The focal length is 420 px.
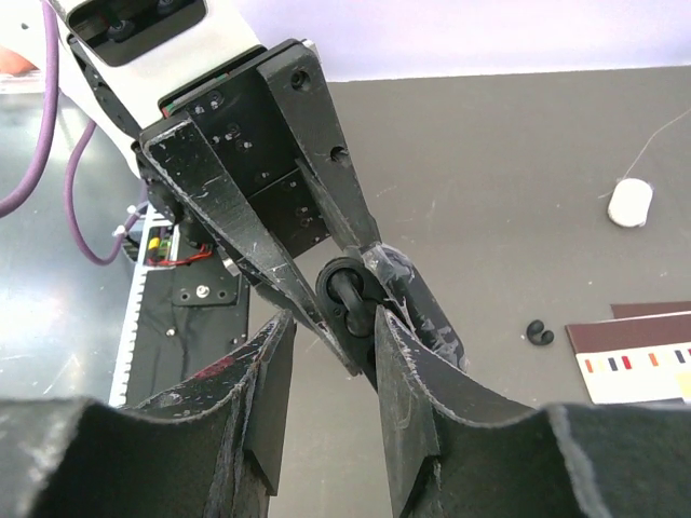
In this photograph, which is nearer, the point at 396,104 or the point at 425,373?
the point at 425,373

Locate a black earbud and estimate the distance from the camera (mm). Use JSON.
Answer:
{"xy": [538, 332], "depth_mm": 431}

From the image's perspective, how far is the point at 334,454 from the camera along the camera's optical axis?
38.5cm

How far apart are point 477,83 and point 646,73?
259 millimetres

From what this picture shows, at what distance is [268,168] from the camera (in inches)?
7.41

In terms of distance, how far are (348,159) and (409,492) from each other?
0.421 feet

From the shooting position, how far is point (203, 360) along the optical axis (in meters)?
0.42

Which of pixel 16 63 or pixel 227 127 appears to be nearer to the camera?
pixel 227 127

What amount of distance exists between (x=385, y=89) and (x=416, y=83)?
47 millimetres

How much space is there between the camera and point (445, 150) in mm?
558

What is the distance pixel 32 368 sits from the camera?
1.383 ft

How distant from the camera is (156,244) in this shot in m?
0.49

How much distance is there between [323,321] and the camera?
16.9 cm

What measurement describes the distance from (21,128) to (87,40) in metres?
0.57

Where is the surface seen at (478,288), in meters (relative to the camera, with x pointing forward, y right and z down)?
(0.463, 0.146, 0.029)

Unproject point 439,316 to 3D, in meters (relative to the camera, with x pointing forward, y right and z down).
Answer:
(0.148, 0.033, 0.019)

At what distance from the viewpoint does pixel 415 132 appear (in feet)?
1.89
